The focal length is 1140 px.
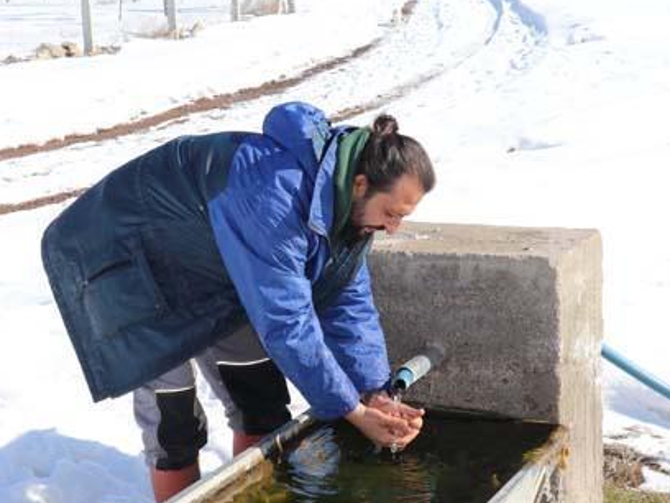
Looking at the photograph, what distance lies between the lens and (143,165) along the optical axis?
3273mm

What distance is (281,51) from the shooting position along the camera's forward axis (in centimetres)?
1577

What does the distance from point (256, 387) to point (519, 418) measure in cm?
86

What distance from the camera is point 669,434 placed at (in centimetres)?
473

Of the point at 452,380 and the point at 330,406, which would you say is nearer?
the point at 330,406

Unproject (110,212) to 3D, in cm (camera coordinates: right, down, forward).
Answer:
(-64, -11, 327)

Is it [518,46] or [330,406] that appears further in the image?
[518,46]

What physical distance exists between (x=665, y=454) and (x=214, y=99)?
934cm

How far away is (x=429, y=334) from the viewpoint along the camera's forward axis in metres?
3.67

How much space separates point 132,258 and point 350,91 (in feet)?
33.0

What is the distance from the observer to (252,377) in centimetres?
373

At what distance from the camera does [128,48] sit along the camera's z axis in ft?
49.1

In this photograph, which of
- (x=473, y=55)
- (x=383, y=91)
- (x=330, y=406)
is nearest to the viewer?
(x=330, y=406)

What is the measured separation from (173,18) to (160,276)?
1409 cm

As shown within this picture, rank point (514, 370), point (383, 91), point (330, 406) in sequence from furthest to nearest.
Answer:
1. point (383, 91)
2. point (514, 370)
3. point (330, 406)

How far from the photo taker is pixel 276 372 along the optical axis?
379cm

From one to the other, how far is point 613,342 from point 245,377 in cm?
229

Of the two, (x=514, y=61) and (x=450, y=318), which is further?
(x=514, y=61)

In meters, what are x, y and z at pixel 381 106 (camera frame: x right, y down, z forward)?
(0.50, -1.55, 12.18)

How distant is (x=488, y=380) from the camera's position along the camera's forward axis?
3.63 meters

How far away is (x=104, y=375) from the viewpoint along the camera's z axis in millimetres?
3319

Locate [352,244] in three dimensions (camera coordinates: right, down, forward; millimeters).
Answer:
(47, -20, 3153)

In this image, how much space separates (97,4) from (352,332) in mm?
20470
